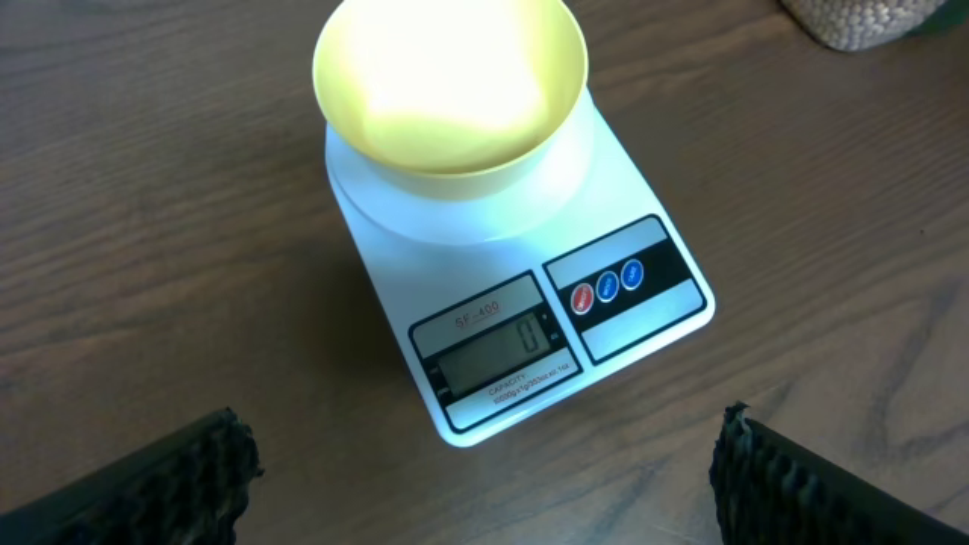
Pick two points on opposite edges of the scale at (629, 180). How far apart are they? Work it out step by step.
Physical size ≈ 15.1 cm
Opposite edges: (379, 297), (638, 171)
Size in the image = √((638 - 379)² + (297 - 171)²) = 288 px
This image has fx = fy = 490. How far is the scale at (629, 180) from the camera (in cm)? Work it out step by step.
Distance from the camera = focal length × physical size / size in the image = 490 × 15.1 / 288 = 25.7 cm
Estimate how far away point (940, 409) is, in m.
0.243
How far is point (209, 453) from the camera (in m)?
0.082
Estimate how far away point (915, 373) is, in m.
0.249
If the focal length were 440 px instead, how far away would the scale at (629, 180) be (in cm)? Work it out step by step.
Distance from the camera = focal length × physical size / size in the image = 440 × 15.1 / 288 = 23.1 cm
